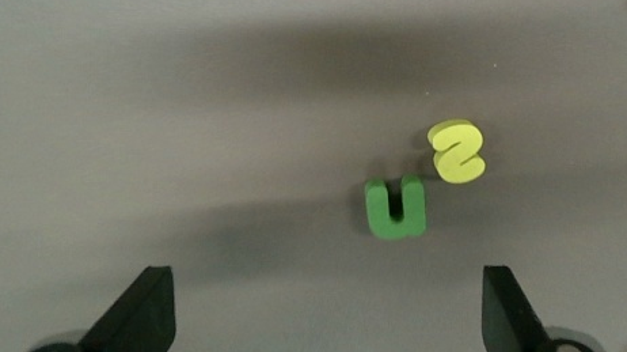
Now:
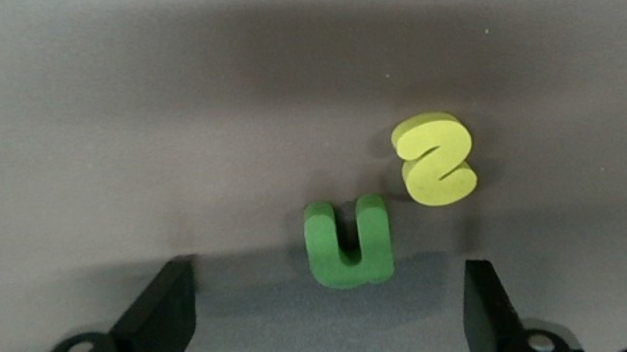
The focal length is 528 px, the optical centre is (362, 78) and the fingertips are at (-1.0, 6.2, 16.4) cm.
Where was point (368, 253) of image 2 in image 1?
[409, 214]
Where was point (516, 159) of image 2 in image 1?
[513, 152]
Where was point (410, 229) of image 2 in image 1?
[438, 198]
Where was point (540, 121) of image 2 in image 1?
[530, 126]
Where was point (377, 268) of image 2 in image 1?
[415, 225]
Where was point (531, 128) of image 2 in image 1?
[523, 131]
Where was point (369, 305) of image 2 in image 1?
[410, 250]
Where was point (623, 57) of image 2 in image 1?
[587, 84]
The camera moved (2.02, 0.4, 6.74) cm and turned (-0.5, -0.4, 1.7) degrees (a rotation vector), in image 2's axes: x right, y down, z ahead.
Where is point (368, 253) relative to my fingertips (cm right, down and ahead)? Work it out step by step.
Match in image 1: (409, 214)
Lens distortion: small
Corrected for the turn = (409, 214) rotated by (0.5, 0.4, -1.7) degrees = (417, 208)
Parallax in x = 417 - 368 = 49 px
Pixels from centre = 417 - 362 = 55 px
Depth = (focal length * move right - pixels from centre * move ahead) / parallax = (528 * 2.02 - 55 * 6.74) / 49 = (1066.56 - 370.7) / 49 = 695.86 / 49 = 14.2 cm
Right of the camera = (x - centre x) * depth / focal length = (368 - 362) * 14.2 / 528 = 0.2 cm
Down from the camera = (y - centre y) * depth / focal length = (253 - 78) * 14.2 / 528 = 4.7 cm
From the fingertips = (right, down, depth) - fingertips = (0.2, 4.7, 14.2) - (-1.0, 6.2, 16.4) = (1.2, -1.5, -2.2) cm
Would the fingertips close on that exact spot? maybe
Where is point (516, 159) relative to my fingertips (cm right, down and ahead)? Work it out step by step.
Match in image 1: (513, 152)
Lens distortion: small
Corrected for the turn = (513, 152) rotated by (0.5, 0.4, -1.7) degrees = (519, 143)
Parallax in y = 143 - 159 = -16 px
Pixels from centre = 143 - 78 = 65 px
Depth = (focal length * move down - pixels from centre * move ahead) / parallax = (528 * 0.4 - 65 * 6.74) / (-16) = (211.2 - 438.1) / (-16) = -226.9 / (-16) = 14.2 cm
Right of the camera = (x - centre x) * depth / focal length = (516 - 362) * 14.2 / 528 = 4.1 cm
Down from the camera = (y - centre y) * depth / focal length = (159 - 78) * 14.2 / 528 = 2.2 cm
From the fingertips = (right, down, depth) - fingertips = (4.1, 2.2, 14.2) - (-1.0, 6.2, 16.4) = (5.1, -4.0, -2.2) cm
Would the fingertips close on that exact spot? no
